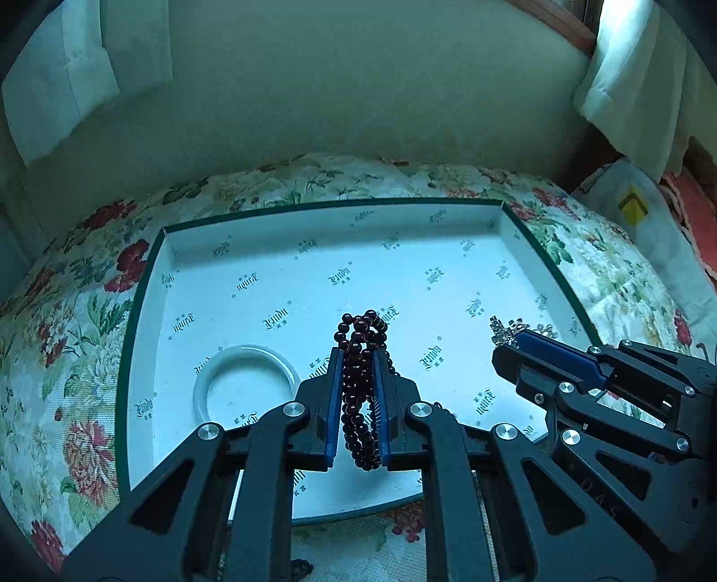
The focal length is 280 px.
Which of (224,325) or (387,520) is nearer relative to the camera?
(387,520)

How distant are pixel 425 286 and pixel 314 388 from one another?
14.7cm

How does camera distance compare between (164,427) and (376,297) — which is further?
(376,297)

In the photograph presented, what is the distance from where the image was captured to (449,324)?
0.641 ft

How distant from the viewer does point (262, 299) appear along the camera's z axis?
195 millimetres

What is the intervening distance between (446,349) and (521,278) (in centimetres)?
12.0

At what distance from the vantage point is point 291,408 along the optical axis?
0.252 ft

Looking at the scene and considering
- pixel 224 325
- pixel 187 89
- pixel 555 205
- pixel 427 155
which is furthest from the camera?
pixel 427 155

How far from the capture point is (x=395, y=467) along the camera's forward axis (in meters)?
0.065

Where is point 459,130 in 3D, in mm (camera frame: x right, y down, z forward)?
(193, -303, 440)

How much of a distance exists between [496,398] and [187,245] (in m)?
0.271

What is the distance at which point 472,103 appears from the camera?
0.397 metres

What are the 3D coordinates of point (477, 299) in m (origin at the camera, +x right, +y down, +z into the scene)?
(0.098, 0.009, 0.212)

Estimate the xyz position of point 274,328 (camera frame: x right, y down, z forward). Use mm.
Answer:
(-57, 27, 182)

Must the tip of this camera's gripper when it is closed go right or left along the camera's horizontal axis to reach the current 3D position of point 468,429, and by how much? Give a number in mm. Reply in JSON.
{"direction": "right", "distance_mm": 34}

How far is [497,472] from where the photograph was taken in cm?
5.7

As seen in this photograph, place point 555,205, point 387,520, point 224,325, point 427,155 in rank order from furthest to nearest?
point 427,155 > point 555,205 > point 224,325 > point 387,520

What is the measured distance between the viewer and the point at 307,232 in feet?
0.759

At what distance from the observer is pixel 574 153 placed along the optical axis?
515 mm

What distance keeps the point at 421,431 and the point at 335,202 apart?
0.193 meters

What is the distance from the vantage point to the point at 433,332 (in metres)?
0.190

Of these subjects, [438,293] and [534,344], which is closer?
[534,344]

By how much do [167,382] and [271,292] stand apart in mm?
103

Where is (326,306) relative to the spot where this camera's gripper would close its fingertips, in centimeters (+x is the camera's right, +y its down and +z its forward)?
(-2.2, -2.2, 6.6)

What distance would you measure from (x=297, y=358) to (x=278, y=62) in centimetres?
39.2

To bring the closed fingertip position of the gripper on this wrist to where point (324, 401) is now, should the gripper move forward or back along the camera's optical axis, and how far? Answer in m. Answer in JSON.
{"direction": "back", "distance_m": 0.047}

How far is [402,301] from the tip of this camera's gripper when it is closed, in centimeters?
8.5
